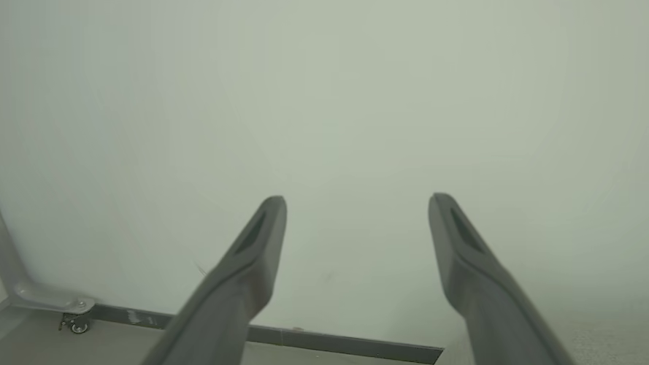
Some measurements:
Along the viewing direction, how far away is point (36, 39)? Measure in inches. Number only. 25.7
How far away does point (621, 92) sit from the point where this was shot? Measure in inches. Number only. 18.1
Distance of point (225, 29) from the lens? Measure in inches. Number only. 22.3
